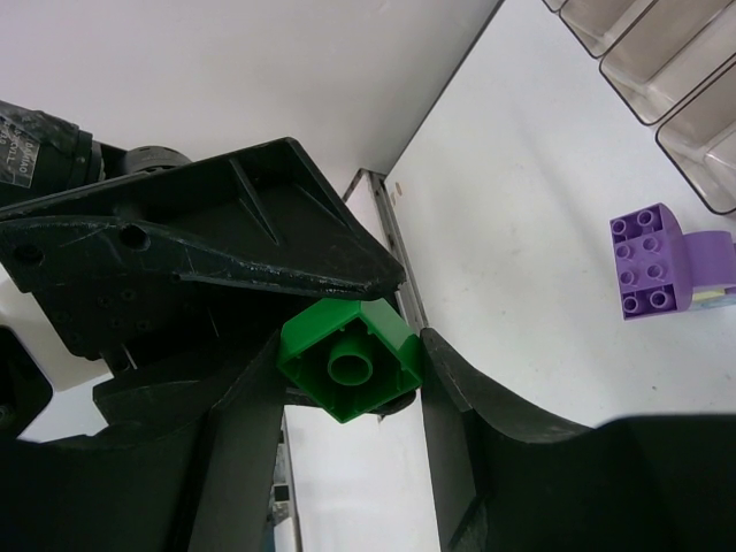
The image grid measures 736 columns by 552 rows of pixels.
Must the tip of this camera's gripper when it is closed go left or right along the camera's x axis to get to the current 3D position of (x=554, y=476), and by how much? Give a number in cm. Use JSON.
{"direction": "right", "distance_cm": 2.5}

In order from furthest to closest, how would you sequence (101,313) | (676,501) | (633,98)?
(633,98)
(101,313)
(676,501)

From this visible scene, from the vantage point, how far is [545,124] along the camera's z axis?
0.459 meters

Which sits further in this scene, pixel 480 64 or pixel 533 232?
pixel 480 64

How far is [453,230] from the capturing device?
0.569 metres

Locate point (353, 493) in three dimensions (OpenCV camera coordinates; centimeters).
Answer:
(-2.5, 32.8, 69.1)

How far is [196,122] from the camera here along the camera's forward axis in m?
0.666

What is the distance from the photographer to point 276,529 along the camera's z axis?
960 mm

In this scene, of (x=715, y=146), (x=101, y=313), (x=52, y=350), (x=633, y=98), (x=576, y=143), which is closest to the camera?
(x=101, y=313)

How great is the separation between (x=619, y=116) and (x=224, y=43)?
0.483 metres

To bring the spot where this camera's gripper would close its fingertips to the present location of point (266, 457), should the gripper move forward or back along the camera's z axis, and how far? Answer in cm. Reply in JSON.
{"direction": "back", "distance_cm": 3.5}

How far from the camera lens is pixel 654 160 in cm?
35.6

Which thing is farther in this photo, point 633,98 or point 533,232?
point 533,232

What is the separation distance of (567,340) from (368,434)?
14.57 inches

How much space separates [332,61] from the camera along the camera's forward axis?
2.124ft

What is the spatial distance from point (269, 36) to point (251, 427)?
0.620m

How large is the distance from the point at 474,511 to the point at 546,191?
42.5 cm

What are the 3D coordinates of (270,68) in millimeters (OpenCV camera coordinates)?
(-139, -295, 633)

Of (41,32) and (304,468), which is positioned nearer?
(41,32)

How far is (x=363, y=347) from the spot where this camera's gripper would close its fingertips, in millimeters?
21

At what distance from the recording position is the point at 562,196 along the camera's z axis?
0.430 metres

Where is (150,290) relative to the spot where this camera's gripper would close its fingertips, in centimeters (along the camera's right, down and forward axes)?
(-7.8, -1.5, 2.2)

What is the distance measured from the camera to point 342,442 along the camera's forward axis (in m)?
0.748

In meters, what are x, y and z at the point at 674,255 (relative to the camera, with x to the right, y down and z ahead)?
(0.167, -0.013, 0.246)

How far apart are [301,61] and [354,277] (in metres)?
0.606

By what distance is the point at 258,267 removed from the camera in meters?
0.129

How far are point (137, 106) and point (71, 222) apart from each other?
588mm
